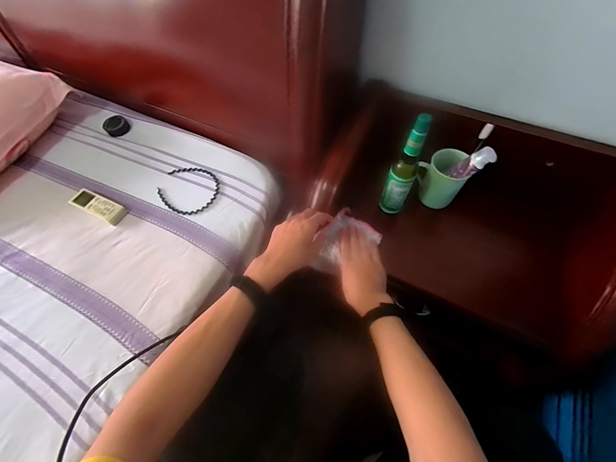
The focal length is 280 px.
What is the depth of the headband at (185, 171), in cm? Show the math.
Edge pixels: (157, 191), (219, 191)
Real size: about 14.2 cm
Apparent size = 219 - 157 = 62 px
Distance = focal length * real size / apparent size = 280 * 14.2 / 62 = 64.1 cm
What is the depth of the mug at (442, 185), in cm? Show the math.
Edge pixels: (441, 149), (441, 209)
Real size: about 12.2 cm
Apparent size = 209 - 149 = 60 px
Distance = focal length * real size / apparent size = 280 * 12.2 / 60 = 56.9 cm
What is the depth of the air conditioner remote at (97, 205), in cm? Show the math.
Edge pixels: (75, 194), (122, 218)
Real size: about 11.5 cm
Apparent size = sqrt((122 - 75)^2 + (218 - 194)^2) = 53 px
Distance = focal length * real size / apparent size = 280 * 11.5 / 53 = 60.8 cm
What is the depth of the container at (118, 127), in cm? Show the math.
Edge pixels: (102, 126), (131, 126)
Real size: about 7.6 cm
Apparent size = 131 - 102 = 29 px
Distance = focal length * real size / apparent size = 280 * 7.6 / 29 = 73.4 cm
